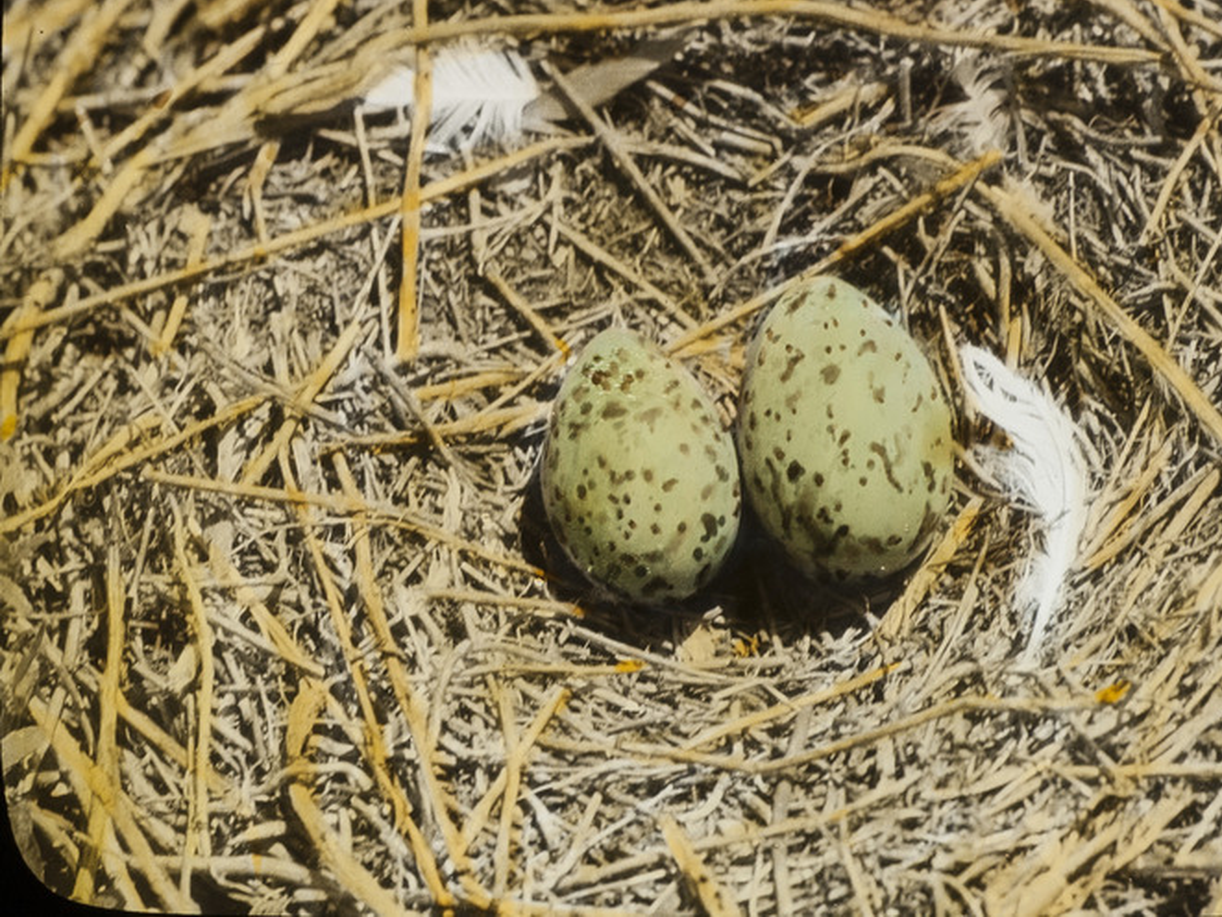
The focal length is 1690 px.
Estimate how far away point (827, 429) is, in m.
0.383
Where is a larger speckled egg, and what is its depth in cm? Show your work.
Pixel: (842, 433)
Edges: (812, 281), (867, 574)
Apparent size = sqrt((867 - 812)^2 + (574 - 281)^2) = 298 px
Physical size: about 6.8 cm
Distance = focal length * physical size / apparent size = 1690 * 6.8 / 298 = 38.6 cm
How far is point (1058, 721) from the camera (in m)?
0.376
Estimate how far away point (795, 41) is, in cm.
41.5
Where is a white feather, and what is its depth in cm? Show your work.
Pixel: (1034, 474)
Edges: (989, 352), (1041, 644)
Apparent size = sqrt((1041 - 989)^2 + (644 - 352)^2) = 297 px
Physical size: about 7.2 cm
Distance = focal length * physical size / apparent size = 1690 * 7.2 / 297 = 41.0 cm
